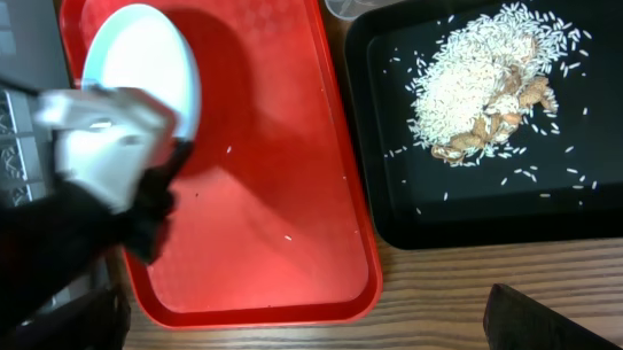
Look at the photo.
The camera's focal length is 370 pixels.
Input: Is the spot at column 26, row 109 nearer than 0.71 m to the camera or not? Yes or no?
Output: yes
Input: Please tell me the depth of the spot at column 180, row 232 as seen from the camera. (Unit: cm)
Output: 41.9 cm
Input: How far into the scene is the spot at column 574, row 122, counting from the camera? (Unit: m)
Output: 0.274 m
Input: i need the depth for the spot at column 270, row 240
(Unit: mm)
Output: 380 mm
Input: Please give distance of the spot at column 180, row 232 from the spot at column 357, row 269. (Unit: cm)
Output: 20.3 cm
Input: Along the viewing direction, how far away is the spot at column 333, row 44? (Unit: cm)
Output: 32.7 cm
